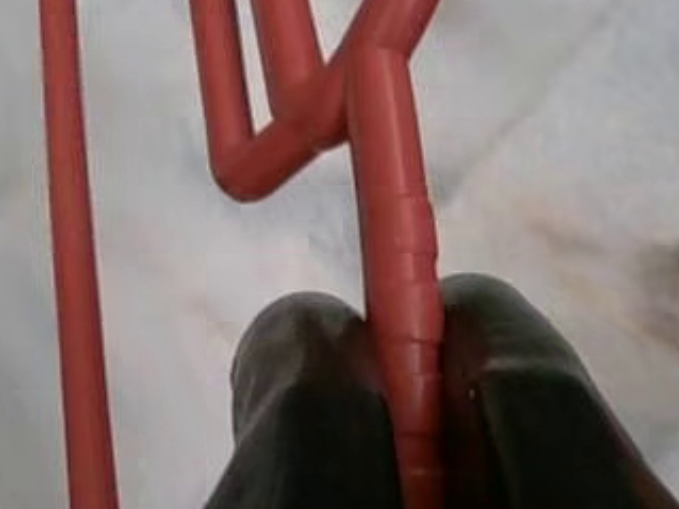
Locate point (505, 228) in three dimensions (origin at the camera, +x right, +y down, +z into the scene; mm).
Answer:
(137, -20, 738)

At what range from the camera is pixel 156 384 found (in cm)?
64.8

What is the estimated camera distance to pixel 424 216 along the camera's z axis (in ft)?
0.28

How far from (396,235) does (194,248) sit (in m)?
0.61

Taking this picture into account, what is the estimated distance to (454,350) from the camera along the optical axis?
0.08 m

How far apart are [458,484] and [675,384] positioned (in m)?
0.74

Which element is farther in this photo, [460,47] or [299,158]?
[460,47]

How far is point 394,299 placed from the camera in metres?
0.08

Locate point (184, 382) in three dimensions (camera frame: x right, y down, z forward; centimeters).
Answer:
(-12.1, 9.9, 65.3)

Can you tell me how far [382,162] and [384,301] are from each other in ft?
0.04

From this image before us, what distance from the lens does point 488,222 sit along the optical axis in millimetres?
735

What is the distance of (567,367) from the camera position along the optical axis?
0.07m

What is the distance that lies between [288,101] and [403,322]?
0.03 meters

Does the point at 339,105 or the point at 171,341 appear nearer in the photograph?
the point at 339,105

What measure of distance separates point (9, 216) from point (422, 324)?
0.63m

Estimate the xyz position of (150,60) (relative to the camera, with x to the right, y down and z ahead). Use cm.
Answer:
(-15.5, -15.6, 70.4)

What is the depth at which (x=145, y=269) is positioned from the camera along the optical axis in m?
0.67

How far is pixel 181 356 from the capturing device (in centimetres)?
65.7

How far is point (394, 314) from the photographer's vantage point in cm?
8.1
